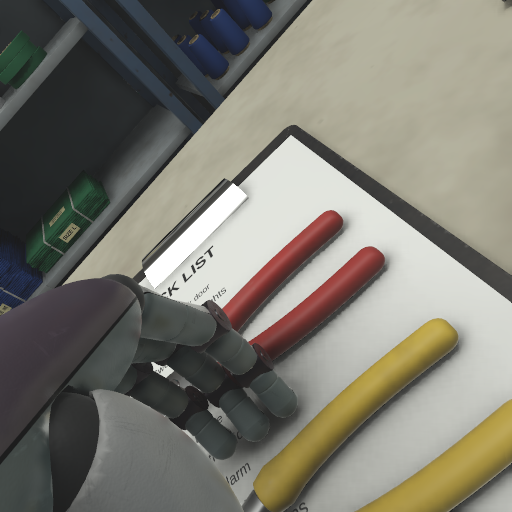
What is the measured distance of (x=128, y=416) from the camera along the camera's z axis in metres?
0.08

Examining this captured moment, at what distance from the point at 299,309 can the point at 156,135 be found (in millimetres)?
1327

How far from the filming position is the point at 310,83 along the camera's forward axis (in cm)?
37.2

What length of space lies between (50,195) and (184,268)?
150.7cm

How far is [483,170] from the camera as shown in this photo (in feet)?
0.71

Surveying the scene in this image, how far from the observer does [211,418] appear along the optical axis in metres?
0.20

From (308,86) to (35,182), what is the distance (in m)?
1.49

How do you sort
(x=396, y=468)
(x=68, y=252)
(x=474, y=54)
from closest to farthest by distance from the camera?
(x=396, y=468)
(x=474, y=54)
(x=68, y=252)

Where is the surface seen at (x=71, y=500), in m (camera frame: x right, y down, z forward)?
(-0.030, 0.040, 0.072)

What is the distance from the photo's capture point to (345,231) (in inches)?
9.66

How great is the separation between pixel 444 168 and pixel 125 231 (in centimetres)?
31.7

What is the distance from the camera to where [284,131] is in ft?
1.15

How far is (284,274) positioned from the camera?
0.25 meters

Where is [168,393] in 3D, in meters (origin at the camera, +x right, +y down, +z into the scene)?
(-0.038, 0.059, 0.191)

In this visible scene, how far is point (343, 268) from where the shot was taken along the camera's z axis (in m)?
0.21

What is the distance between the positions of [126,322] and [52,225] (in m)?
1.40

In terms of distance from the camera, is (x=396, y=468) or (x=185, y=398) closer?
(x=396, y=468)

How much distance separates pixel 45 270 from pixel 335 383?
52.98 inches

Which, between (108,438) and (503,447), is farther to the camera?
(503,447)

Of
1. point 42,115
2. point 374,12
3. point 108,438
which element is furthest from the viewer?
point 42,115

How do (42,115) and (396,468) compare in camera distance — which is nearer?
(396,468)

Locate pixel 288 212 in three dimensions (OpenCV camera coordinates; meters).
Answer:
(0.021, -0.028, 0.287)

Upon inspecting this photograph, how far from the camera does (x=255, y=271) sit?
10.86 inches
